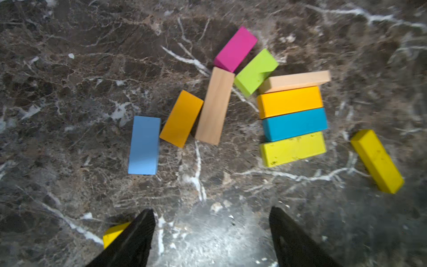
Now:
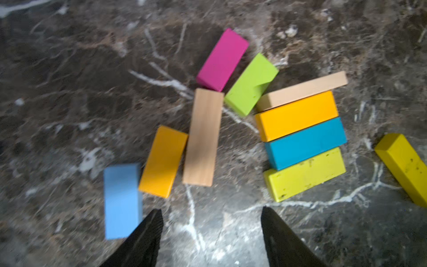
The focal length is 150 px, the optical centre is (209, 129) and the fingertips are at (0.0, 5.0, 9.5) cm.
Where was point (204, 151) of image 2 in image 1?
[215, 116]
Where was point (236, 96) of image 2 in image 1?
[244, 78]
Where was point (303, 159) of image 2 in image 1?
[292, 136]
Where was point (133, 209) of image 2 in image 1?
[154, 152]
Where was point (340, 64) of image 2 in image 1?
[327, 69]
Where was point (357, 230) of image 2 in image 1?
[333, 206]
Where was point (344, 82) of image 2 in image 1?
[328, 79]
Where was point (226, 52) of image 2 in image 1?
[239, 44]
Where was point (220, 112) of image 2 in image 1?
[230, 89]
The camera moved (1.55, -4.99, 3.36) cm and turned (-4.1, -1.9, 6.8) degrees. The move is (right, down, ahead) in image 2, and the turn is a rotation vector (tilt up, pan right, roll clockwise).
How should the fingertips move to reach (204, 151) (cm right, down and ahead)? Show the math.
In image 1: (215, 116)
Lens distortion: small
Corrected for the turn = (215, 116) rotated by (4.1, 1.9, -6.8) degrees = (218, 104)
Shift in y = 104 - 151 = -47 px
Pixels from centre = 104 - 129 = -25 px
Depth = (focal length * move down - pixels from centre * move ahead) / shift = (150 * (-4.99) - (-25) * 3.36) / (-47) = (-748.5 - (-84)) / (-47) = -664.5 / (-47) = 14.1 cm
Right of the camera: about -0.5 cm
Down from the camera: about 1.9 cm
Offset = (right, down, depth) - fingertips = (-0.5, 1.9, 14.1) - (0.0, 5.0, 9.5) = (-0.5, -3.1, 4.6) cm
Between the fingers? no
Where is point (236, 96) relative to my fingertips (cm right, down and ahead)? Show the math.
In image 1: (244, 78)
Lens distortion: small
Corrected for the turn = (244, 78) rotated by (4.1, 1.9, -6.8) degrees = (243, 61)
Shift in y = 61 - 96 = -35 px
Pixels from centre = 61 - 129 = -68 px
Depth = (focal length * move down - pixels from centre * move ahead) / shift = (150 * (-4.99) - (-68) * 3.36) / (-35) = (-748.5 - (-228.48)) / (-35) = -520.02 / (-35) = 14.9 cm
Right of the camera: about 2.6 cm
Down from the camera: about -3.1 cm
Offset = (right, down, depth) - fingertips = (2.6, -3.1, 14.9) - (0.0, 5.0, 9.5) = (2.6, -8.1, 5.4) cm
Between the fingers? no
